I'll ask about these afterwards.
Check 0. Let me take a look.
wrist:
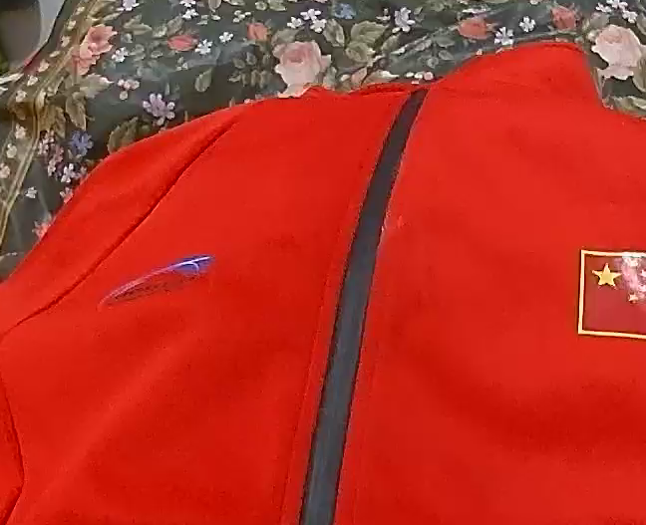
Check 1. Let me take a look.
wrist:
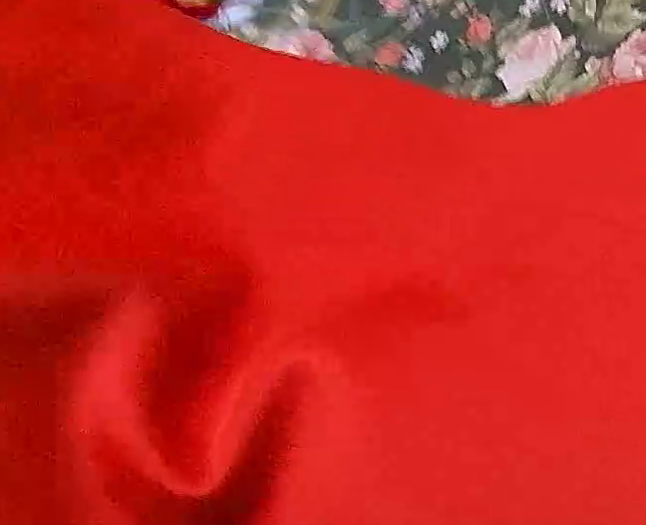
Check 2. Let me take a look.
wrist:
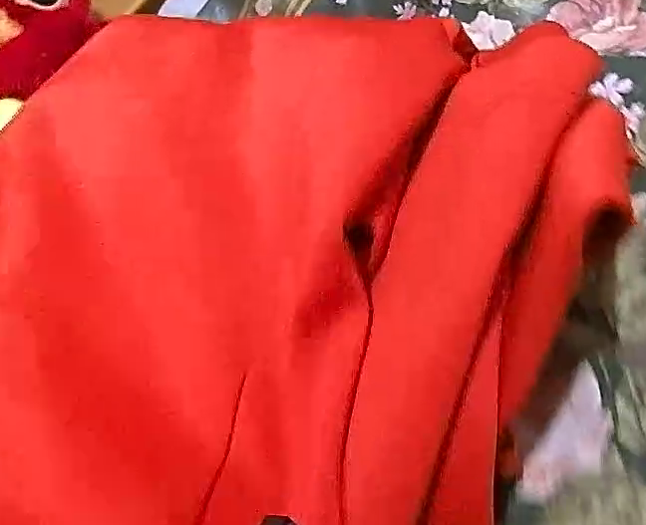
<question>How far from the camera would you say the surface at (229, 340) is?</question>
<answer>5.5 inches</answer>
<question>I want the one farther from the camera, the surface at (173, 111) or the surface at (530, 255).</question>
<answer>the surface at (173, 111)</answer>
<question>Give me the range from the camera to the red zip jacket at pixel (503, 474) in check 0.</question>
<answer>6.9 inches</answer>
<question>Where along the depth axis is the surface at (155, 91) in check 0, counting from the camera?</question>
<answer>18.9 inches</answer>
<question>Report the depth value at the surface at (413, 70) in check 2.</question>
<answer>7.2 inches</answer>
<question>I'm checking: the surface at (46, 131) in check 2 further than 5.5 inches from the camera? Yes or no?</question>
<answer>yes</answer>
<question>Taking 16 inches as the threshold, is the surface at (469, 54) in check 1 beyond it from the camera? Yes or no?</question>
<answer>no</answer>
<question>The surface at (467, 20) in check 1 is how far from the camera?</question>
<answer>13.0 inches</answer>
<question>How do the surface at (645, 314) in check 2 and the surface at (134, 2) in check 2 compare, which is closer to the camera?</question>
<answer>the surface at (645, 314) in check 2</answer>
